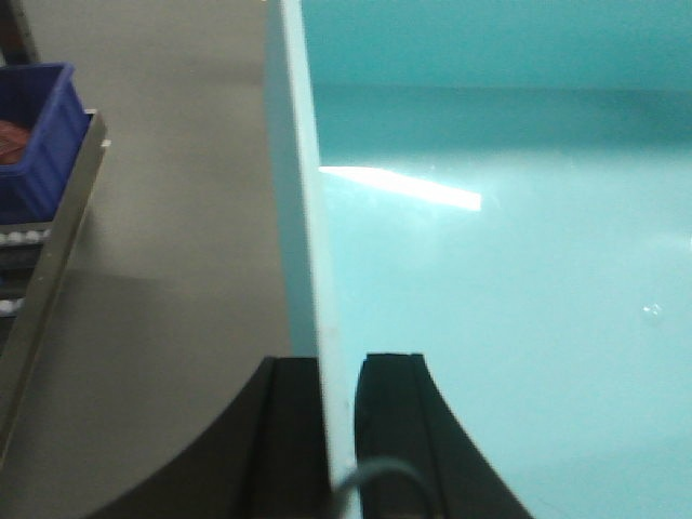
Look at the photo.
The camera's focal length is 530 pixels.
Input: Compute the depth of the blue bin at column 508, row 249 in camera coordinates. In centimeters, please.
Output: Approx. 22.8 cm
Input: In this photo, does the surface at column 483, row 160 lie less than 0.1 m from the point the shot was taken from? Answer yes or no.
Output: No
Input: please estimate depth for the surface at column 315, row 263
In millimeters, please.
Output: Approx. 111 mm
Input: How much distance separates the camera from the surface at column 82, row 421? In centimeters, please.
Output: Approx. 104.6 cm
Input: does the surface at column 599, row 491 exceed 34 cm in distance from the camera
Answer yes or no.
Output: No
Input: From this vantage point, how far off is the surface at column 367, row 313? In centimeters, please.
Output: Approx. 21.3 cm
